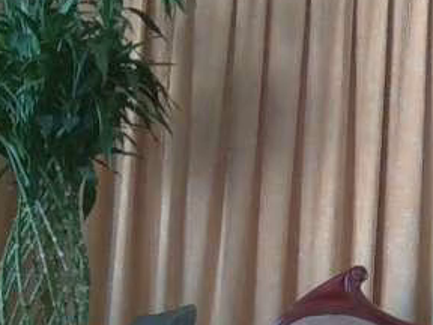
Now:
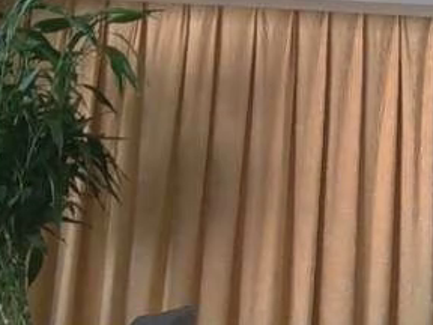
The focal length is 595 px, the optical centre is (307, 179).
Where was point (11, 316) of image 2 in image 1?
[67, 249]
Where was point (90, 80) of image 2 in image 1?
[138, 4]
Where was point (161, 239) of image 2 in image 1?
[217, 172]
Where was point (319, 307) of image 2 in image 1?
[382, 242]
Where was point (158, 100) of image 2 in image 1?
[210, 25]
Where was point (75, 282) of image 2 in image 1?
[133, 216]
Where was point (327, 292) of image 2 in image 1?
[390, 226]
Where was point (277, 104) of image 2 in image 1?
[335, 26]
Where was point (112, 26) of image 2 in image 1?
out of view
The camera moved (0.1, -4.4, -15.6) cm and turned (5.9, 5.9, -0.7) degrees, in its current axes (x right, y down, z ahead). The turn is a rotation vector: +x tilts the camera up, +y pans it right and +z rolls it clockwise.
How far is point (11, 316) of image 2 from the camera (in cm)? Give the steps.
Match in image 1: (67, 249)
Lens distortion: small
With the camera's turn undone = (67, 249) rotated by (-5.9, -5.9, 0.7) degrees = (-14, 314)
Parallax in x = -14 - 11 = -25 px
Pixels from centre = -14 - 307 = -321 px
Depth = (focal length * move right - pixels from centre * move ahead) / parallax = (595 * 0.1 - (-321) * (-15.6)) / (-25) = (59.5 - 5007.6) / (-25) = -4948.1 / (-25) = 197.9 cm
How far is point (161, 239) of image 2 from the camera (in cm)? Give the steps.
Match in image 1: (217, 172)
Lens distortion: small
With the camera's turn undone = (217, 172) rotated by (-5.9, -5.9, 0.7) degrees = (152, 232)
Parallax in x = 152 - 161 = -9 px, too small to triangulate
Estimated depth ≈ 268.9 cm
